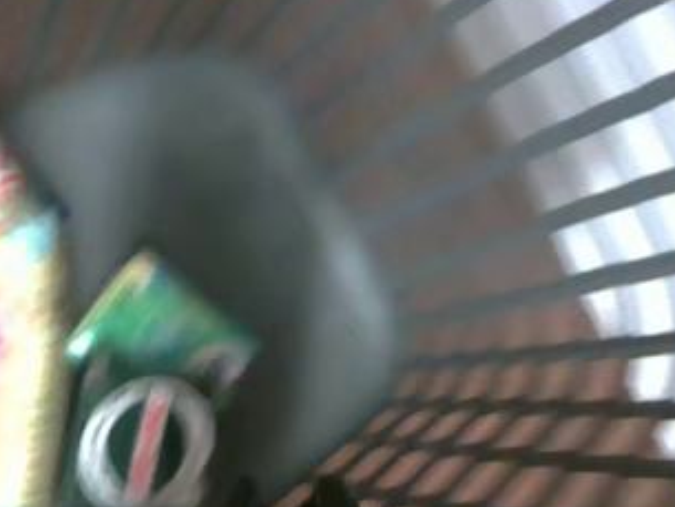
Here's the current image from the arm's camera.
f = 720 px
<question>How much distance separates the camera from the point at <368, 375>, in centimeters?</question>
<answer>41.8</answer>
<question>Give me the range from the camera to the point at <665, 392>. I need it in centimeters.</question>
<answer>30.5</answer>
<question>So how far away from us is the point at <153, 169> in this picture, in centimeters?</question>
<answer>37.1</answer>
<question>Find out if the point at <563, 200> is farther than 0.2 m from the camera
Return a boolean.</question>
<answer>True</answer>
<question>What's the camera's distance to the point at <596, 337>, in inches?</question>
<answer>13.7</answer>
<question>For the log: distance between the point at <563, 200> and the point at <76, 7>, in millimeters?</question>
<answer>227</answer>
